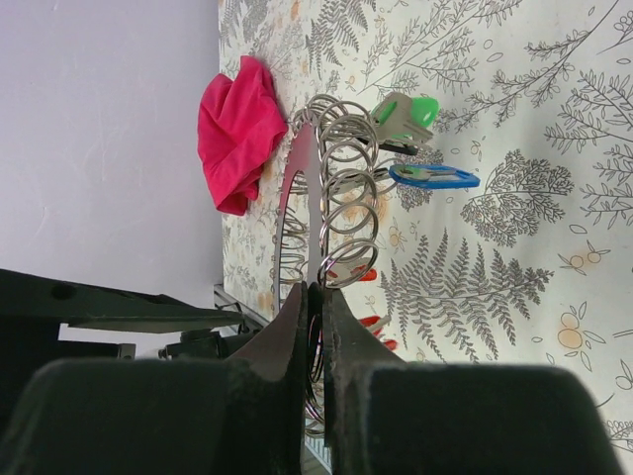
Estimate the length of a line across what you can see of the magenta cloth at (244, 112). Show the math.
Actual span ~ 19.6 cm
Opposite edges: (210, 191), (265, 67)
Span in pixels = sqrt((265 - 210)**2 + (191 - 67)**2) = 136 px
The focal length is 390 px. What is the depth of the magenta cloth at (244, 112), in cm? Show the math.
Depth = focal length * actual span / span in pixels = 390 * 19.6 / 136 = 56.2 cm
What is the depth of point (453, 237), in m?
0.282
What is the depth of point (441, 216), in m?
0.291
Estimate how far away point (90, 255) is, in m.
0.748
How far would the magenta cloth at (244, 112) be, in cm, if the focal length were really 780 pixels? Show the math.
Depth = focal length * actual span / span in pixels = 780 * 19.6 / 136 = 112.4 cm
